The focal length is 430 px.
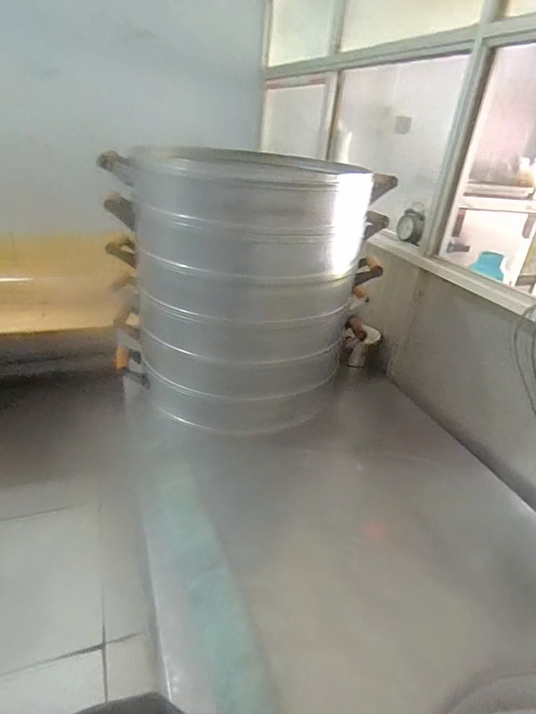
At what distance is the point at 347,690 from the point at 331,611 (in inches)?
4.17

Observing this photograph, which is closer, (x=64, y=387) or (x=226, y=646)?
(x=226, y=646)

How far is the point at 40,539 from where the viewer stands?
163.7cm

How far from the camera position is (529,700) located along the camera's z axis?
0.519 m

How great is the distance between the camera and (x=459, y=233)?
2.217 m

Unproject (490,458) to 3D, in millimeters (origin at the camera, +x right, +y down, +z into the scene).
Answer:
(546, 250, 1060)

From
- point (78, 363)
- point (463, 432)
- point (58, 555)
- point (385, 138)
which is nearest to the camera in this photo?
point (463, 432)

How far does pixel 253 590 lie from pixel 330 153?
4.983 feet

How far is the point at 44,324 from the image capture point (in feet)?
5.412

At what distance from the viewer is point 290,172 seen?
87.8cm

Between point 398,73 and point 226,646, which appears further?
point 398,73

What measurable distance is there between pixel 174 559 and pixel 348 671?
324mm

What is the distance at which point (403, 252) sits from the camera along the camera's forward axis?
46.53 inches

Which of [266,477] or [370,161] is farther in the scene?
[370,161]

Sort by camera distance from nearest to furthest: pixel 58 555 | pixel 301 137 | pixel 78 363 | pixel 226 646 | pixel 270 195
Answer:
pixel 226 646
pixel 270 195
pixel 58 555
pixel 78 363
pixel 301 137

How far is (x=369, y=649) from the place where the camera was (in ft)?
2.133

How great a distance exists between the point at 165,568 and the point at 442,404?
0.845 meters

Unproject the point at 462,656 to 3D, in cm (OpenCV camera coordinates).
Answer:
(30.7, 47.3, 68.1)

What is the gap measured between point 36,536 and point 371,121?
2513 millimetres

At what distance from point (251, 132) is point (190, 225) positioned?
197.6cm

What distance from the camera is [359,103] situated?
2.219m

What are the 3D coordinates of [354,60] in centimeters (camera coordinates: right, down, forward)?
(29.1, -99.4, 144.5)

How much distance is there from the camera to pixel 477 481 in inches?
41.84
